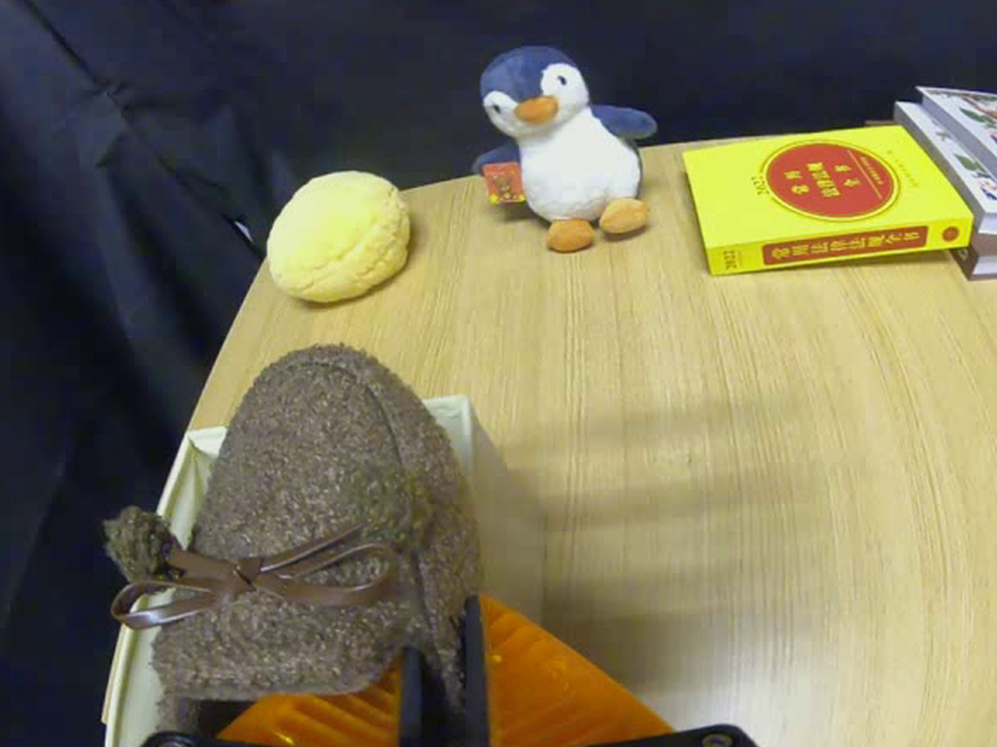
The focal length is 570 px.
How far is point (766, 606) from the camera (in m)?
0.29
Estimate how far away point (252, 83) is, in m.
0.72
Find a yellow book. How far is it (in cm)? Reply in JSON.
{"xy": [818, 194], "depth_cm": 40.3}
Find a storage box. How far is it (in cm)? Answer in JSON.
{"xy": [504, 552], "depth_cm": 27.6}
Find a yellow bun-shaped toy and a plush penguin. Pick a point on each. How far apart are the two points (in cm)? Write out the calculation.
Yellow bun-shaped toy: pixel (335, 251), depth ≈ 54.7 cm
Plush penguin: pixel (566, 133), depth ≈ 46.9 cm
Offset in the image plane ≈ 24.8 cm
Depth offset = 54.7 - 46.9 = 7.8 cm
Distance = √(offset in the image plane² + depth offset²) = √(24.8² + 7.8²) = 26.0 cm
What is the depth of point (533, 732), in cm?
7.7
